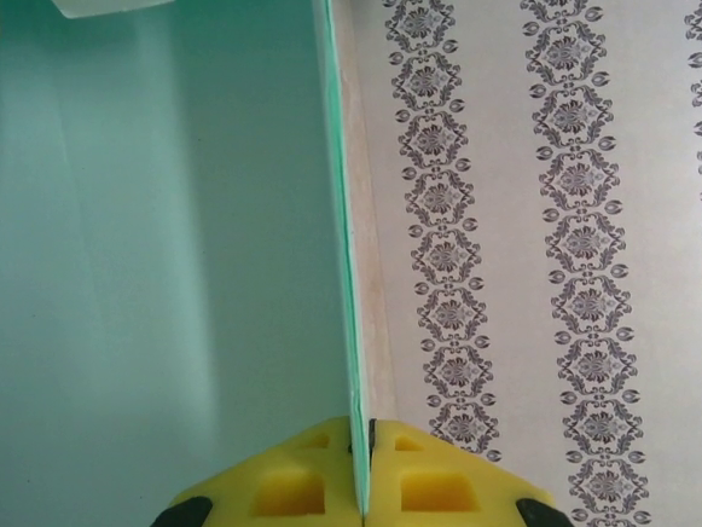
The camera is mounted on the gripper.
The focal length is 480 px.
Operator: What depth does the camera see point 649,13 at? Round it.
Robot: around 16 inches
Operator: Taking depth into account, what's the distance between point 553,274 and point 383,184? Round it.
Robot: around 8 inches
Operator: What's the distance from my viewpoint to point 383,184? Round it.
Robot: around 20 inches
